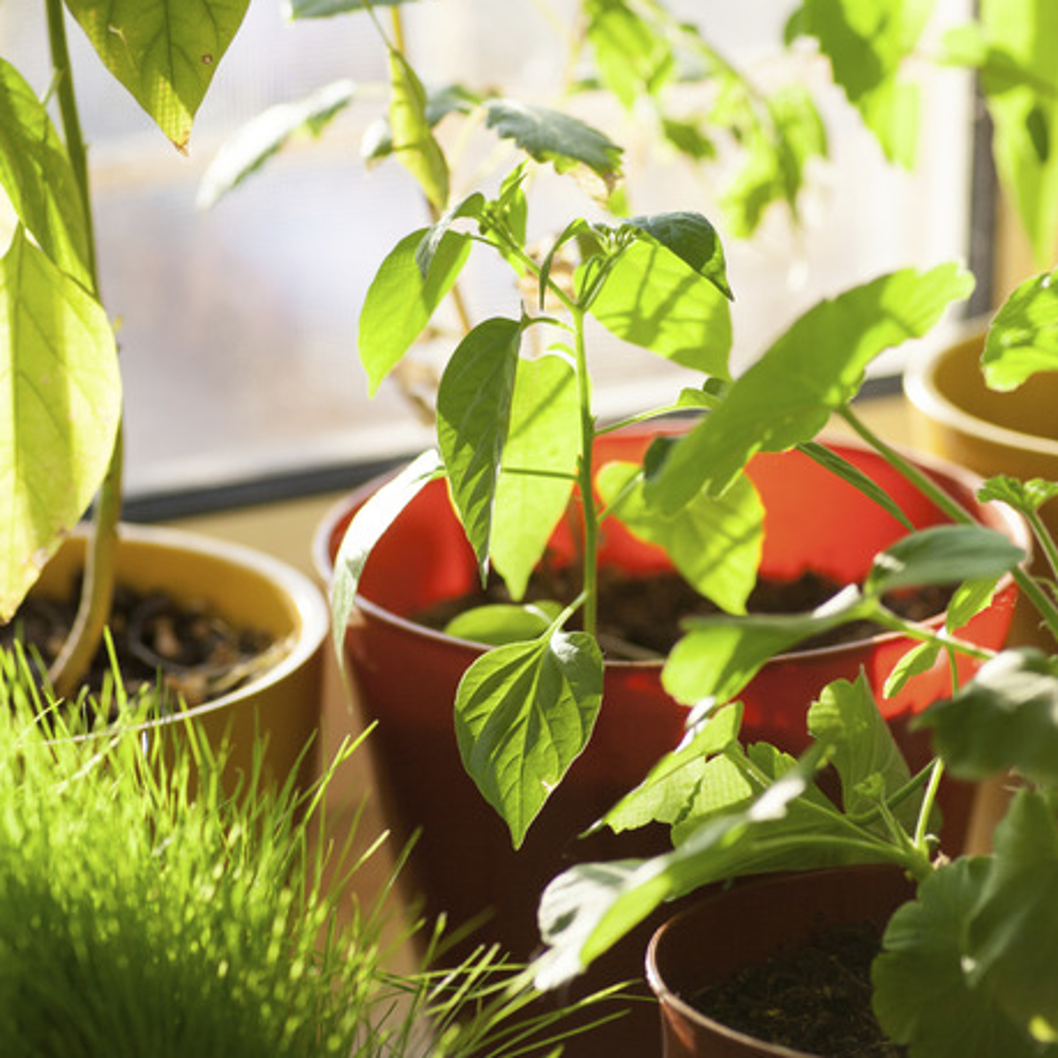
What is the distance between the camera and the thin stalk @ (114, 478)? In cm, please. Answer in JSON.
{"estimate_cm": 81.7}
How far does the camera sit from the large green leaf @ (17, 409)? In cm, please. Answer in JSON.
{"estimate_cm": 74.7}
